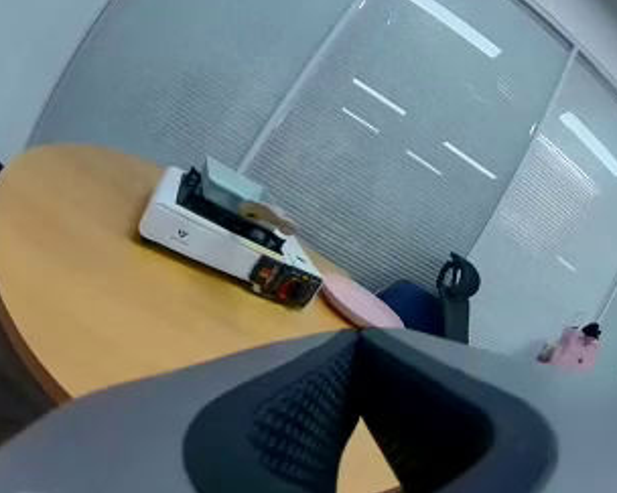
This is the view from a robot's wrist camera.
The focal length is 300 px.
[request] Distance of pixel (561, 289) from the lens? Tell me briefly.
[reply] I'd estimate 1359 millimeters.
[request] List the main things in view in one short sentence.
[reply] In view are a wooden table, a white portable stove with items on top, a pink round object, a dark chair, glass panels with blinds and a gripper.
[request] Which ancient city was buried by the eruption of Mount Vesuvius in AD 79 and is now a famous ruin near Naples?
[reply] Pompeii
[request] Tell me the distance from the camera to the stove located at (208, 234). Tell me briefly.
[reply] Roughly 498 millimeters from the viewpoint.
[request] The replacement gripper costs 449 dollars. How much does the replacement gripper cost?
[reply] The replacement gripper costs 449 dollars.
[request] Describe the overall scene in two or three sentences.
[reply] A tilted indoor view shows a wooden table with a white portable stove on it, and a pale box-like item and a tan item resting on top of the stove. A pink round object sits near the table's edge, with a dark chair behind it and glass panels with blinds in the background. Two dark gripper fingers reach in from the bottom of the picture.
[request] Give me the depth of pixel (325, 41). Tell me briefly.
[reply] Around 1162 millimeters.
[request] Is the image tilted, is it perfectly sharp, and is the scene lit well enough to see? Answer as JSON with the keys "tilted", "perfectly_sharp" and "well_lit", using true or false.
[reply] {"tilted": true, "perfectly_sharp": false, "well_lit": true}
